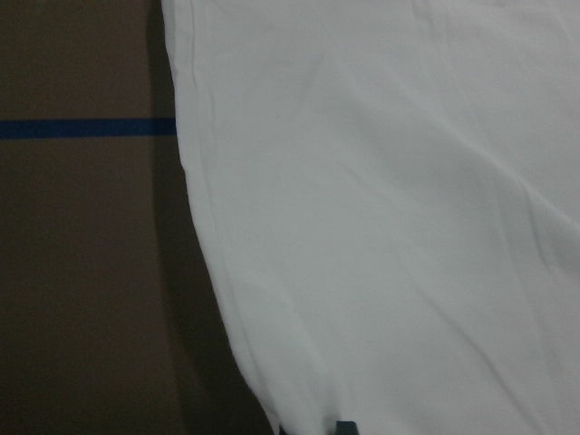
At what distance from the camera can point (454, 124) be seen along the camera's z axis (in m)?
0.24

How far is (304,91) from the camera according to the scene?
229 mm

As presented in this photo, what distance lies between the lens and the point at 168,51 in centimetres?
22.4

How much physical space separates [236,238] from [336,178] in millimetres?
61

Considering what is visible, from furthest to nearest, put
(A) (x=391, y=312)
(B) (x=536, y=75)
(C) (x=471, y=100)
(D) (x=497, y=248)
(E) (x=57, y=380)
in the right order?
(B) (x=536, y=75), (C) (x=471, y=100), (D) (x=497, y=248), (A) (x=391, y=312), (E) (x=57, y=380)

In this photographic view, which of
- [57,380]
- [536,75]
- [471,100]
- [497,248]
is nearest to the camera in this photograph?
[57,380]

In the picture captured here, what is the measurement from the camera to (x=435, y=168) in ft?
0.74

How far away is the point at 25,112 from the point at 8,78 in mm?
22

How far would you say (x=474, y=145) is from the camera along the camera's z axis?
235mm

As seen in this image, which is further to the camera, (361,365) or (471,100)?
(471,100)

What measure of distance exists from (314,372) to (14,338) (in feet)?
0.39

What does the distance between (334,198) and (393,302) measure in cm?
5.7

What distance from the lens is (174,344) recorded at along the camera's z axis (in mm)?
174

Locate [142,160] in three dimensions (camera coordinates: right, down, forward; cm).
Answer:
(-6.9, -2.8, 19.8)

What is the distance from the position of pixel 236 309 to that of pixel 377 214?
0.09m

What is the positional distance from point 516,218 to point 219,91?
0.17 m

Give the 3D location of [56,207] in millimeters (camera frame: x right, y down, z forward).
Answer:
(-103, -5, 186)

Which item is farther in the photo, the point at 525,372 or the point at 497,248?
the point at 497,248

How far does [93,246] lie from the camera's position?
18.3cm

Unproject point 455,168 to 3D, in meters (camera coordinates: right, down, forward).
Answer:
(0.089, -0.028, 0.227)

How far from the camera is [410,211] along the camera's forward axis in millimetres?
217

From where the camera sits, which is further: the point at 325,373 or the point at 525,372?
the point at 525,372

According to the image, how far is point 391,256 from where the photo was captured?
0.668 ft
